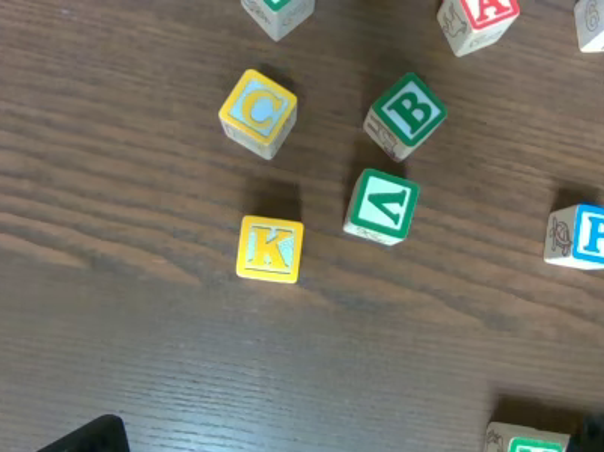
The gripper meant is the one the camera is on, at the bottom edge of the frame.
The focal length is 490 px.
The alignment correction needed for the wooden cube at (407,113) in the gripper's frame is 32 mm to the right and 34 mm up.
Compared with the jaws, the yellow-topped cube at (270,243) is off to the left.
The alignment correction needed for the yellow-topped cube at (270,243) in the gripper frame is 36 mm to the left and 21 mm down.
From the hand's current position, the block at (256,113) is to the left.
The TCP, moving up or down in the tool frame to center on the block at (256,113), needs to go 36 mm up.
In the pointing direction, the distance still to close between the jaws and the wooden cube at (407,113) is 191 mm.
